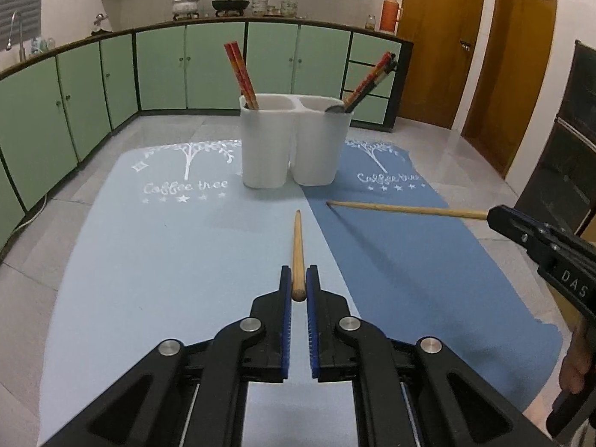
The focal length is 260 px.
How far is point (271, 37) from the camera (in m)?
1.55
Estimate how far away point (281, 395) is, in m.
0.17
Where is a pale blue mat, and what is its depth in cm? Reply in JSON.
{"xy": [161, 257], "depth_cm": 26.2}
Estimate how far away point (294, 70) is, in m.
1.71
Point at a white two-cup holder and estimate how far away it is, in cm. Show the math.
Pixel: (296, 141)
Opposite edges: (240, 137), (342, 148)
Size in the image = sqrt((342 - 240)**2 + (148 - 137)**2) = 103 px
Physical size ~ 14.3 cm
Depth = focal length * physical size / size in the image = 260 * 14.3 / 103 = 36.1 cm
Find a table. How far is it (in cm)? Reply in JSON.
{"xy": [120, 292], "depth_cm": 21.7}
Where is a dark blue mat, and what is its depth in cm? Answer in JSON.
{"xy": [418, 257], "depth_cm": 30.6}
